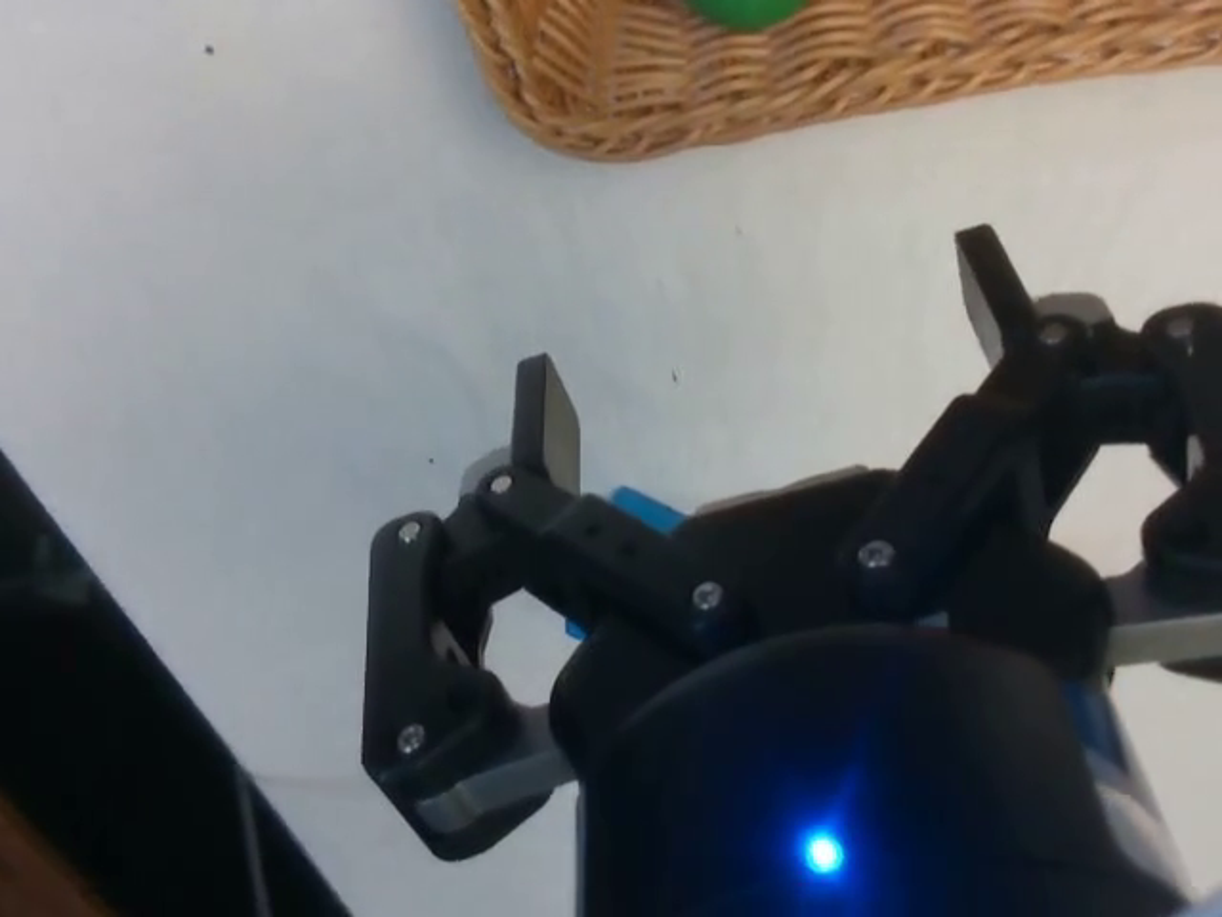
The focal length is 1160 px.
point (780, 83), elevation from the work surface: 5.4 cm.
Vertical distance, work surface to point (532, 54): 5.4 cm.
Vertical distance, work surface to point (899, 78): 6.0 cm.
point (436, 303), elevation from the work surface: 0.0 cm.
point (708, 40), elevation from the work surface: 3.5 cm.
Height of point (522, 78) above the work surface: 6.1 cm.
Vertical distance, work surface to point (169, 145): 0.0 cm.
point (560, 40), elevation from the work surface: 4.3 cm.
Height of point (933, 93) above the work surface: 6.0 cm.
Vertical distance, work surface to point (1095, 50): 5.9 cm.
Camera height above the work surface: 37.8 cm.
